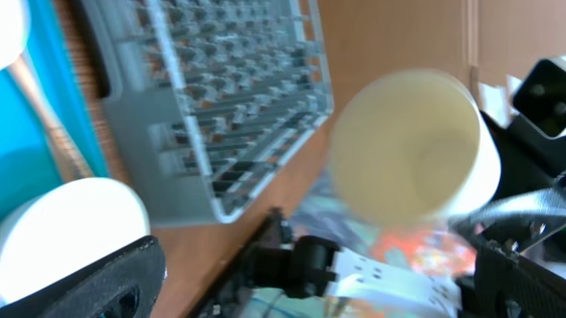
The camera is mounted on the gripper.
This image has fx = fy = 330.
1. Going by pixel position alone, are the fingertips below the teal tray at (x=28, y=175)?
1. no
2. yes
2.
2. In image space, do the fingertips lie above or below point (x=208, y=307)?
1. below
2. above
2.
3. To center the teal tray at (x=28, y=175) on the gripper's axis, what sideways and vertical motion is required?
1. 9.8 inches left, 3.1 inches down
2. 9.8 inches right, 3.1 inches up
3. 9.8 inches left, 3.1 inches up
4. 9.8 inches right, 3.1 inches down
1.
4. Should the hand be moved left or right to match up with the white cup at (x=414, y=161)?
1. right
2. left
1.
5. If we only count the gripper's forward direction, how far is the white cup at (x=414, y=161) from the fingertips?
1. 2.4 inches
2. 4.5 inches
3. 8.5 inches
1.
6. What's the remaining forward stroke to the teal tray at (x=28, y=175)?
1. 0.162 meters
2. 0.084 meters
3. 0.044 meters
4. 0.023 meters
1.
